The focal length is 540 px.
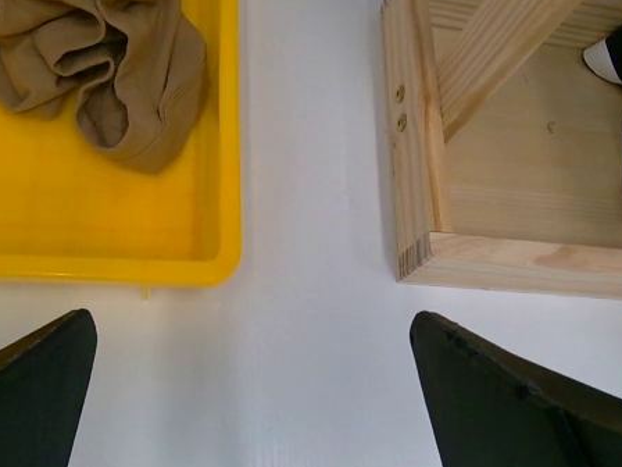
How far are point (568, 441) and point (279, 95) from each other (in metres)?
0.355

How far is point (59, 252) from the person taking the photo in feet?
1.037

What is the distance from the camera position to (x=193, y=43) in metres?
0.367

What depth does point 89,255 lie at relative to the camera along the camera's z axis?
1.050 feet

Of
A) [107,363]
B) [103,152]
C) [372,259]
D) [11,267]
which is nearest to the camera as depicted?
[11,267]

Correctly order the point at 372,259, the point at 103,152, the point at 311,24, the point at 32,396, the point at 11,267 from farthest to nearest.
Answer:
the point at 311,24 > the point at 372,259 > the point at 103,152 > the point at 11,267 > the point at 32,396

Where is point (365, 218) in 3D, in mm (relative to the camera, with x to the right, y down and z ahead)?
(37, -10, 380)

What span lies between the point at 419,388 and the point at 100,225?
224 millimetres

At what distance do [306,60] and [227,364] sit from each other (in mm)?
239

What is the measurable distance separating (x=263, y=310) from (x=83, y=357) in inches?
8.09

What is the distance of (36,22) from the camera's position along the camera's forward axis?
0.313 meters

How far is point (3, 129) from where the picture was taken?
33.6cm

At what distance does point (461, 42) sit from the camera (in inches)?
13.66

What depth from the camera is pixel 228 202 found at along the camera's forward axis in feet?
0.957

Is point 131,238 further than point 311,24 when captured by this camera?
No

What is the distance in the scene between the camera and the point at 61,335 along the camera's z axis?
118 millimetres

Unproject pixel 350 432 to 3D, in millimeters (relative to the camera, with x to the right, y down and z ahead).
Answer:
(23, 119, 320)

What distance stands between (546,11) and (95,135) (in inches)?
10.26

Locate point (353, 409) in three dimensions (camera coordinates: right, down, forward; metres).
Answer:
(0.025, 0.107, 0.326)

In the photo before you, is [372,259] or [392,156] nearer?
[372,259]

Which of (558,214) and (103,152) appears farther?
(558,214)

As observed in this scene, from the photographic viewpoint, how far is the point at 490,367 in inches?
4.11

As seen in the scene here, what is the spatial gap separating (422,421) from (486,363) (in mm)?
247
